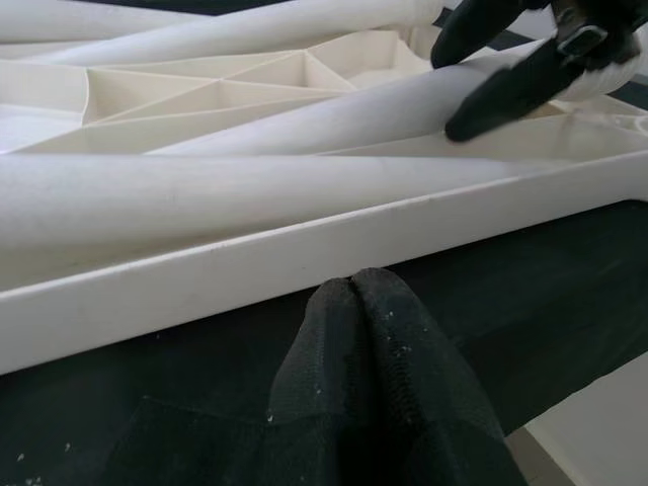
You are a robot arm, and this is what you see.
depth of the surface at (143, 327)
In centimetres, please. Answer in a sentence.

The depth is 15.7 centimeters.

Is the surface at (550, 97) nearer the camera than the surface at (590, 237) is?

yes

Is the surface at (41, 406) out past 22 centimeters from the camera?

no

